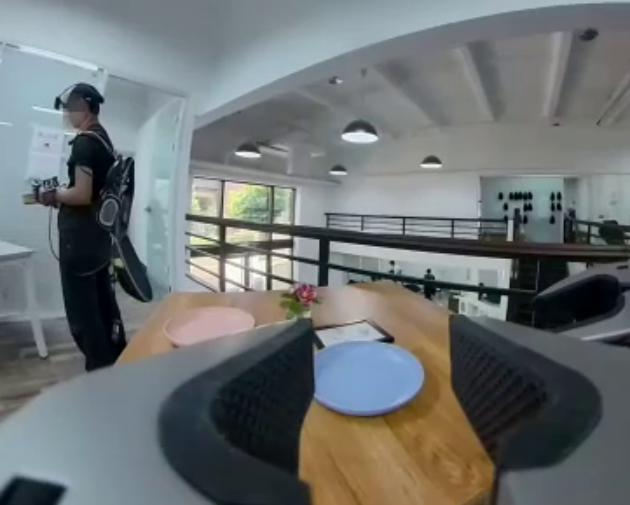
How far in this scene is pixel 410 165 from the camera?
257.38 inches

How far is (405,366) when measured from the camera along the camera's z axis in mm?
552

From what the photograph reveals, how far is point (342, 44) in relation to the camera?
1.391 metres

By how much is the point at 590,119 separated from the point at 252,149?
7901mm

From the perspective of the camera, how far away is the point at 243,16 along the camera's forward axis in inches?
88.31

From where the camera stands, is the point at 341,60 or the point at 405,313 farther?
the point at 341,60

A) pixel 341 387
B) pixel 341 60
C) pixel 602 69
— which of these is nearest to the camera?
pixel 341 387

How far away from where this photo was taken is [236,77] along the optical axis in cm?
228.9

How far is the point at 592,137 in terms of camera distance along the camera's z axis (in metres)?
3.623

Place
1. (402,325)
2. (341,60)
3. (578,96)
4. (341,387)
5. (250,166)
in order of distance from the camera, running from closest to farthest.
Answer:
(341,387) < (402,325) < (341,60) < (578,96) < (250,166)

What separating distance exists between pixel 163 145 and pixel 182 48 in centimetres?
118.3

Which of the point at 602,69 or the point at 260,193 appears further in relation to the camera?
the point at 260,193

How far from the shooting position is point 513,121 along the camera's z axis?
4782mm

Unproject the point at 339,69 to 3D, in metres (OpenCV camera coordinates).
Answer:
(0.120, -1.296, 1.588)

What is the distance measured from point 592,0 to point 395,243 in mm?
1625

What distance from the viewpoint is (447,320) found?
796 millimetres

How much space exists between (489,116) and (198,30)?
19.847 ft

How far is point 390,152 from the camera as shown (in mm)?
6800

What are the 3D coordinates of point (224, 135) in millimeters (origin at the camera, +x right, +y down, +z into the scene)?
(-2126, -2507, 5554)

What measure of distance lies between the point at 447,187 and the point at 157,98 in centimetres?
652.5

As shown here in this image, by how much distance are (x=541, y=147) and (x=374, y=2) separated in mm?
6202

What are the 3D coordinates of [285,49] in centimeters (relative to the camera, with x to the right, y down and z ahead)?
(-32.7, -161.7, 178.7)

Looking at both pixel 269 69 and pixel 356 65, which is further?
pixel 269 69
